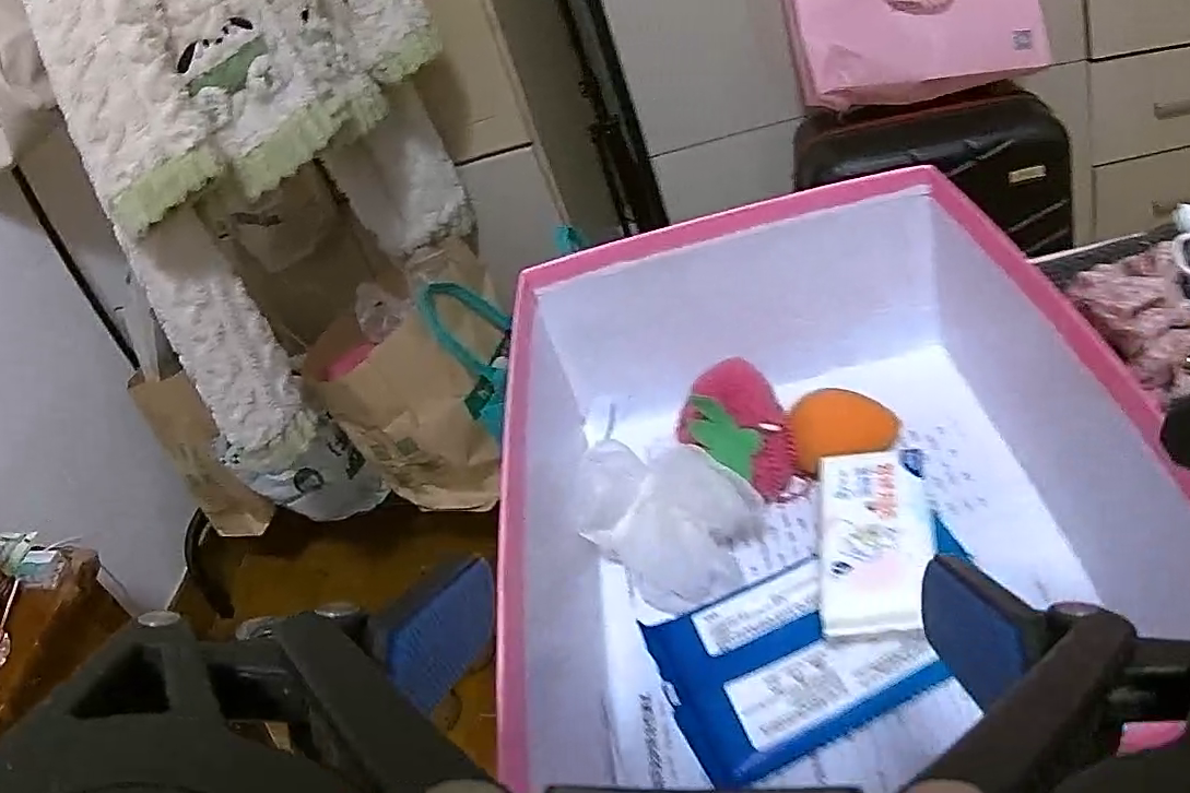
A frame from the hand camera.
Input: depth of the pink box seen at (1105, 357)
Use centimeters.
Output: 24.5 cm
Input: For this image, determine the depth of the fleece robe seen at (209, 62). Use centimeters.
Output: 69.8 cm
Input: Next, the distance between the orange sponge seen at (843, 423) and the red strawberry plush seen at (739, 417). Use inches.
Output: 1.8 in
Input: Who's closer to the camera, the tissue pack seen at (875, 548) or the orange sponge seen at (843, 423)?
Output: the tissue pack
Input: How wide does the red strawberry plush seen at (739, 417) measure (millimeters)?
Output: 56 mm
